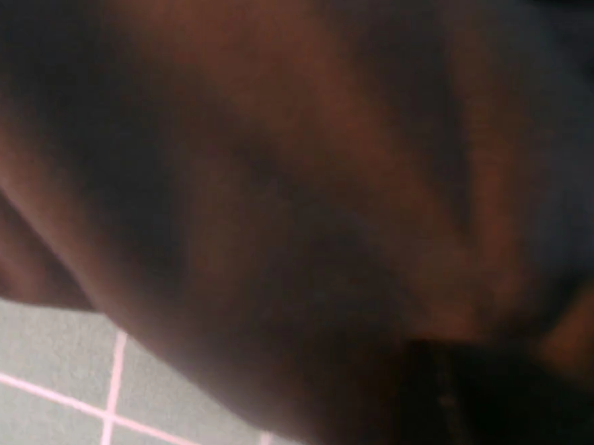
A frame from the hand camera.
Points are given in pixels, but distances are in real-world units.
Euclidean the spot at (155, 413)–the spot at (44, 353) - 3.8 cm
the spot at (155, 413) range from camera - 18.2 cm
distance the spot at (79, 406) to the spot at (144, 414) - 2.1 cm
